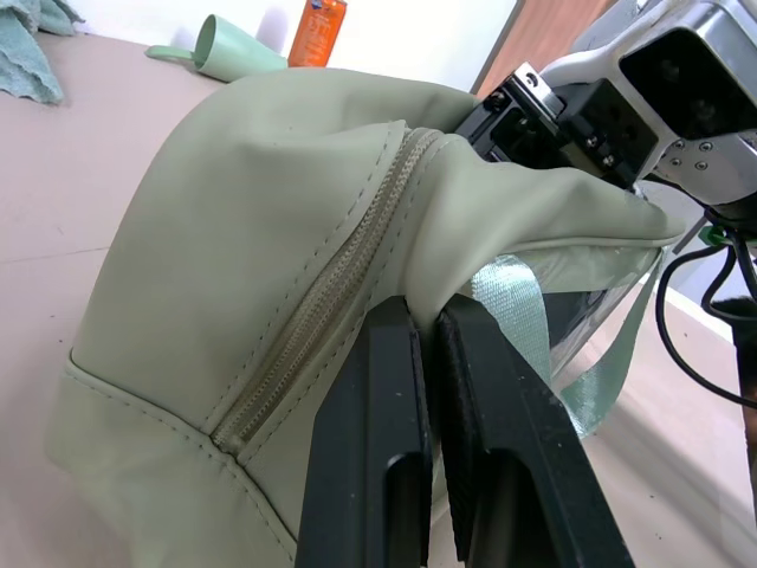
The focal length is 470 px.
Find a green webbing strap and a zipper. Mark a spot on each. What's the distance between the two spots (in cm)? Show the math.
Green webbing strap: at (505, 286), depth ≈ 9.9 cm
Zipper: at (324, 304), depth ≈ 10.5 cm
Difference in the image plane ≈ 3.9 cm
Depth difference = 10.5 − 9.9 = 0.6 cm
Total distance = √(difference in the image plane² + depth difference²) = √(3.9² + 0.6²) = 3.9 cm
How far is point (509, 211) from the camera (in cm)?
10.0
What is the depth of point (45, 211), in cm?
26.5
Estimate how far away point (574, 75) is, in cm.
17.2
